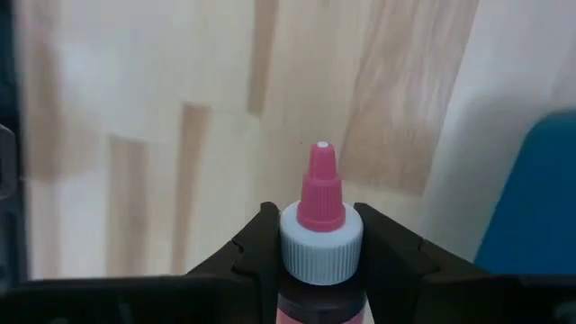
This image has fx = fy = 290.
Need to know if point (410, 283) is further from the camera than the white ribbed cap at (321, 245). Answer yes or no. no
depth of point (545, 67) approx. 13.2 cm
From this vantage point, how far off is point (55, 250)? approx. 18.7 cm
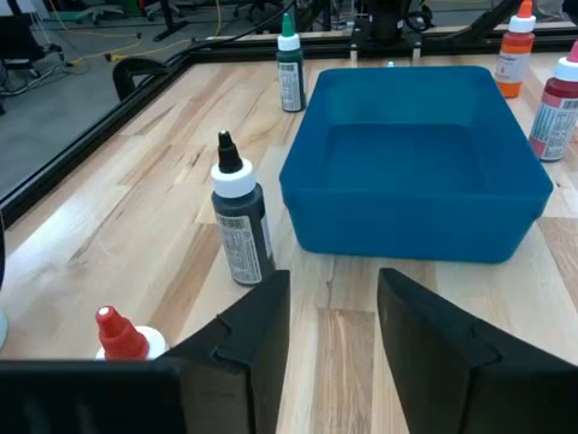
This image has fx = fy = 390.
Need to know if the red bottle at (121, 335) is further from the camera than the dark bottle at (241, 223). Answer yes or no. no
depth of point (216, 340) approx. 6.7 cm
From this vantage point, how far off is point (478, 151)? approx. 40.1 cm
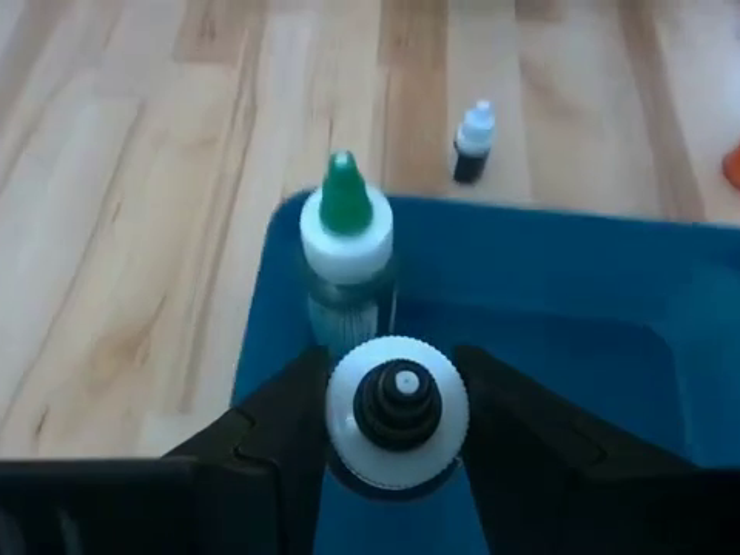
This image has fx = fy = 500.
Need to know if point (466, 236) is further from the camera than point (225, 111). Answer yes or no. no
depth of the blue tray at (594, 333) approx. 23.2 cm
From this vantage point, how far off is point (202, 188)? approx. 26.7 cm
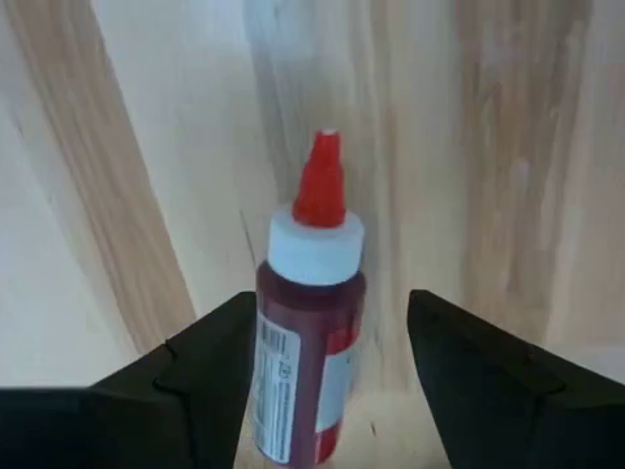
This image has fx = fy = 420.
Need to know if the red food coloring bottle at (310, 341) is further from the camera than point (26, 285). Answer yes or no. no
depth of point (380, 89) approx. 12.2 cm
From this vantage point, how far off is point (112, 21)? approx. 11.9 cm
